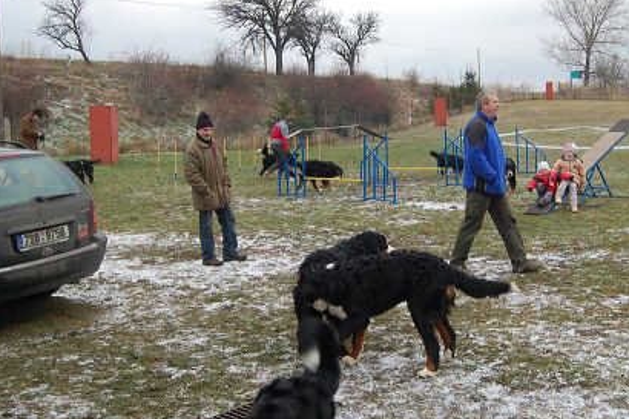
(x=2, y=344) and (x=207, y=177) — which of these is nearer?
(x=2, y=344)

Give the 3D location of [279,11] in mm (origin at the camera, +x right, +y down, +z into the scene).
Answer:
(-2516, -14409, 49331)

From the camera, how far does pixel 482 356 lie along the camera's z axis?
4.73m

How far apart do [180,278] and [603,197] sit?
8.05 m

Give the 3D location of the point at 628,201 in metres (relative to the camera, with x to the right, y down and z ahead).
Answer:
(5.31, -0.12, 11.28)

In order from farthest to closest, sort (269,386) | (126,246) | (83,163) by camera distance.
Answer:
(83,163), (126,246), (269,386)

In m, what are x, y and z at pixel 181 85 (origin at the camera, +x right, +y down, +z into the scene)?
(-7.60, -7.15, 39.48)

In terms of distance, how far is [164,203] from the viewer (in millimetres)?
13233

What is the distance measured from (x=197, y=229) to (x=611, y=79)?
2527 inches

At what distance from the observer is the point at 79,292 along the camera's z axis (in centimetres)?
700

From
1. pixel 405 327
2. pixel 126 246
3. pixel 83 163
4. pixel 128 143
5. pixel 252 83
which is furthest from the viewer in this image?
pixel 252 83

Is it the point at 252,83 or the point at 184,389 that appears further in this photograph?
the point at 252,83

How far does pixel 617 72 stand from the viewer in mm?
65843

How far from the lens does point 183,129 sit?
37655 millimetres

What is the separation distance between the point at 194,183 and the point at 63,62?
36.3 meters

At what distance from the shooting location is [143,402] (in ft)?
14.0

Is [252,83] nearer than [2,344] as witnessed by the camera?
No

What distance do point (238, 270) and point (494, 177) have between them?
2.96 meters

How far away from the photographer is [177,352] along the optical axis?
5.16 meters

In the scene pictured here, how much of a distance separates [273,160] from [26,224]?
1161 centimetres

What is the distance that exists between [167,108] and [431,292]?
3542 cm

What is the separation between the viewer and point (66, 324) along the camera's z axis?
19.6ft

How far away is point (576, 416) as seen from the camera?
3.77 metres
